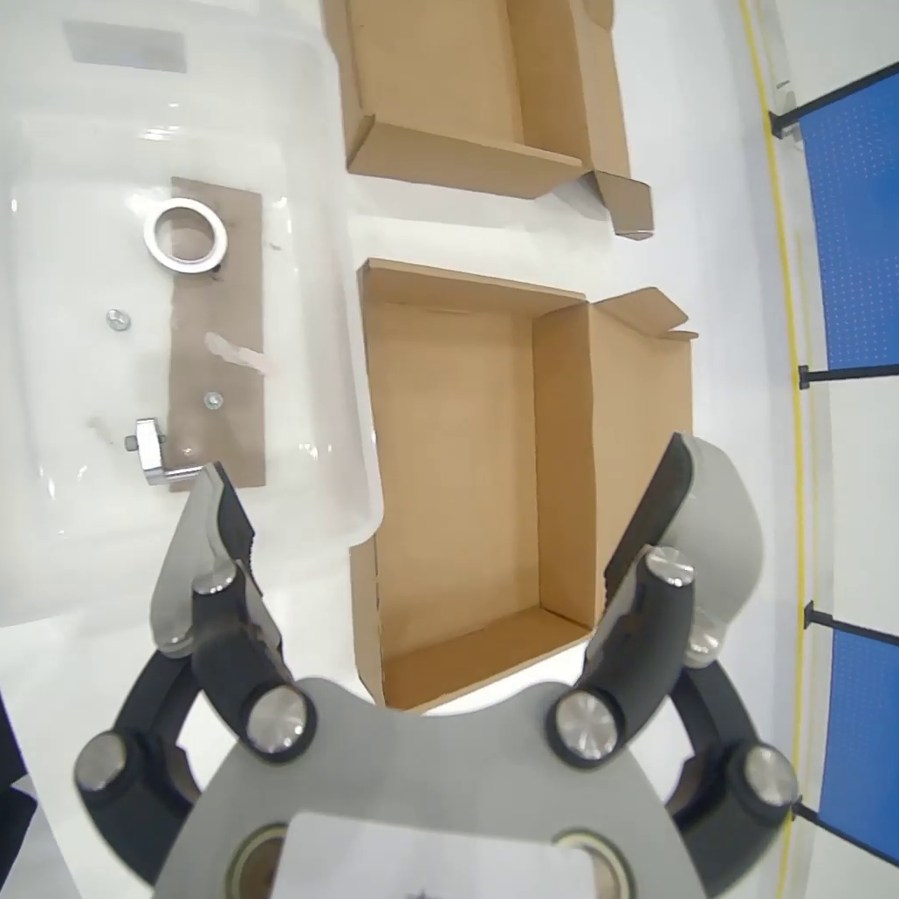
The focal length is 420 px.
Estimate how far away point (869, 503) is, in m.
2.219
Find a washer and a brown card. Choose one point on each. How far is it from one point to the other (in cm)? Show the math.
Washer: at (205, 264), depth ~ 27.0 cm
Brown card: at (216, 309), depth ~ 28.7 cm
Difference in the image plane ~ 2.5 cm
Depth difference = 28.7 - 27.0 = 1.7 cm
Distance = sqrt(difference in the image plane**2 + depth difference**2) = sqrt(2.5**2 + 1.7**2) = 3.0 cm
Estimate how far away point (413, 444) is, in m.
0.363
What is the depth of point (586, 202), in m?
0.475
